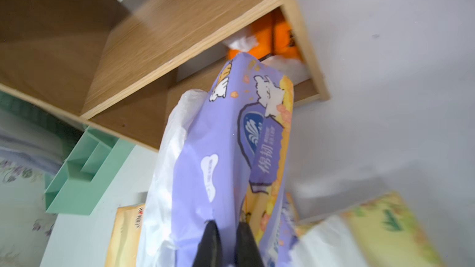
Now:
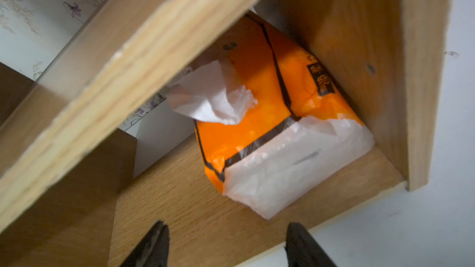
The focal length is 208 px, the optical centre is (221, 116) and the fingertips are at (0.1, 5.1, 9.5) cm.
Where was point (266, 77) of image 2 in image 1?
[263, 36]
